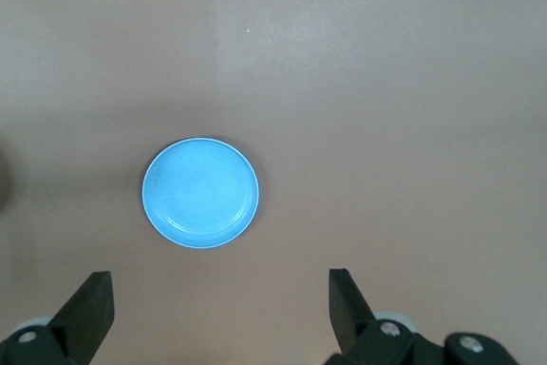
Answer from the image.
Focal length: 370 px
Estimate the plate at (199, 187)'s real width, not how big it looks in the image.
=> 200 millimeters, roughly.
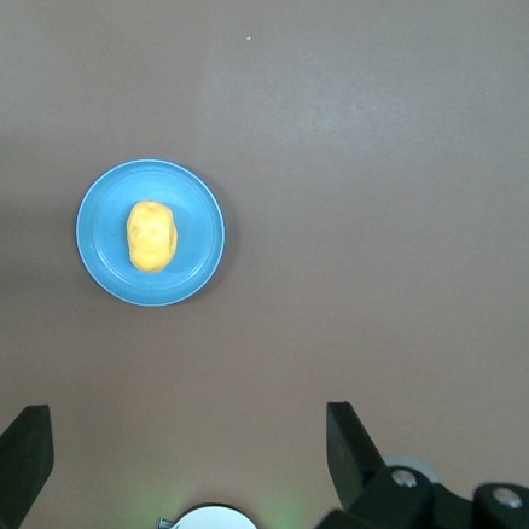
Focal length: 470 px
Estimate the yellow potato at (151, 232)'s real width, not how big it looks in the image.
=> 63 millimeters, roughly.
